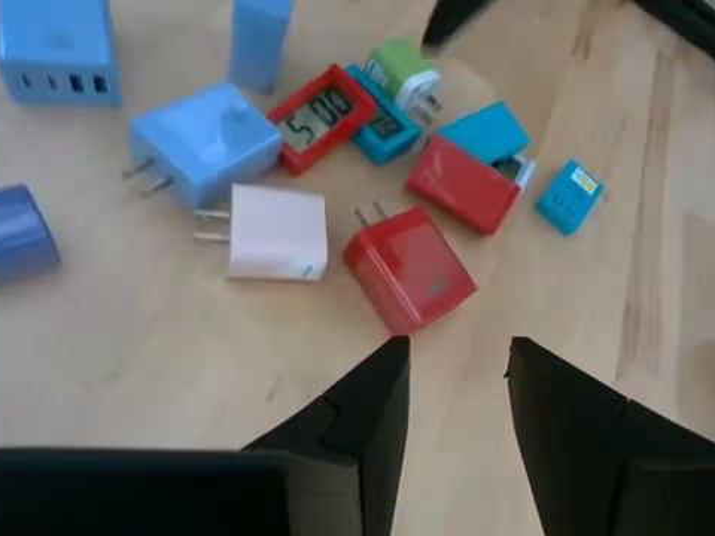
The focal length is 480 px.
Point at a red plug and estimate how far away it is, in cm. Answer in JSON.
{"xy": [402, 261], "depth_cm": 23.8}
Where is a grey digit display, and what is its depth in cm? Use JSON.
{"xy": [310, 121], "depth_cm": 26.9}
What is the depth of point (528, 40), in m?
0.433
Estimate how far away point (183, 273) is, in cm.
22.1
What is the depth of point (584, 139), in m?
0.396
